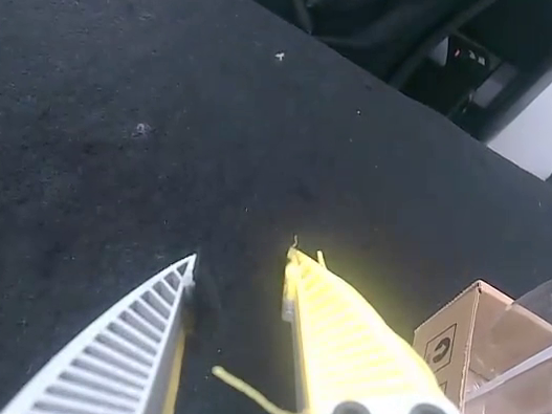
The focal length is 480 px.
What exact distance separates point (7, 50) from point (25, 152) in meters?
0.102

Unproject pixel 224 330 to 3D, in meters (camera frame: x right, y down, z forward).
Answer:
(-0.028, 0.067, 0.259)

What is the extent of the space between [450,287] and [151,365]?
29.1 centimetres

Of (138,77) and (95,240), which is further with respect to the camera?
(138,77)

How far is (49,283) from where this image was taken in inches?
9.33

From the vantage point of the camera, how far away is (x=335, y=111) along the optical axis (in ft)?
1.430

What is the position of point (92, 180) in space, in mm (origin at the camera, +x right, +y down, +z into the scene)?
(-112, -16, 286)

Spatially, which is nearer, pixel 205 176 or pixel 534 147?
pixel 205 176

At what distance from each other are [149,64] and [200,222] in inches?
6.25

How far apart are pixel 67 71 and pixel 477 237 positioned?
34.0 cm

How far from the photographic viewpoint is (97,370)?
89 mm

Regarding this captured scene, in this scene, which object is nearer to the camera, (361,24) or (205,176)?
(205,176)

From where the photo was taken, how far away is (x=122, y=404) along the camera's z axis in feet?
0.275

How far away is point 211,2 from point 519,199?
0.359 metres

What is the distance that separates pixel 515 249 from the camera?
39.7 centimetres

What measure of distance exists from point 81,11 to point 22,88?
11.9 centimetres

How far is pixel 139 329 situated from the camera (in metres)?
0.102

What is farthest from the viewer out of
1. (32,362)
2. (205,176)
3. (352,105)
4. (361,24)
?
(361,24)

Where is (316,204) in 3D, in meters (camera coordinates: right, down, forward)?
(0.030, -0.002, 0.344)

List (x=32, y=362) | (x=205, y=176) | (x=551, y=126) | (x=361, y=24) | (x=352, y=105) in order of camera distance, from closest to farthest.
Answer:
(x=32, y=362)
(x=205, y=176)
(x=352, y=105)
(x=361, y=24)
(x=551, y=126)

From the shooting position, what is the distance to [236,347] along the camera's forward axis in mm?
255

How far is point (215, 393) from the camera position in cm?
23.7

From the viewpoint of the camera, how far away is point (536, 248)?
1.339 ft
